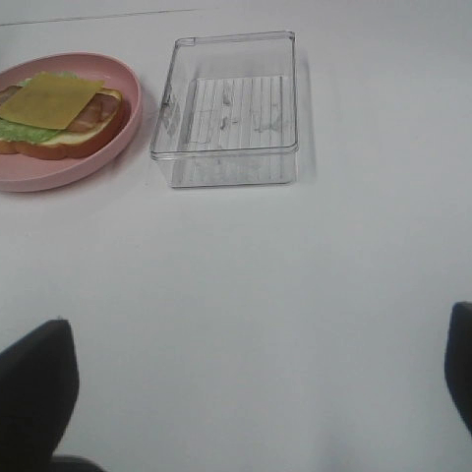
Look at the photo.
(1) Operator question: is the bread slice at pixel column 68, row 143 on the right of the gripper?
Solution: No
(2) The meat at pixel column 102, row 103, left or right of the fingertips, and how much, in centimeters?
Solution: Roughly 14.7 cm to the left for the meat at pixel column 102, row 103.
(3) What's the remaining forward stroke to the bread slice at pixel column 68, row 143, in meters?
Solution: 0.382 m along the approach axis.
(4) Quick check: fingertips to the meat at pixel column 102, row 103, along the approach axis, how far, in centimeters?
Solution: 42.4 cm from the fingertips.
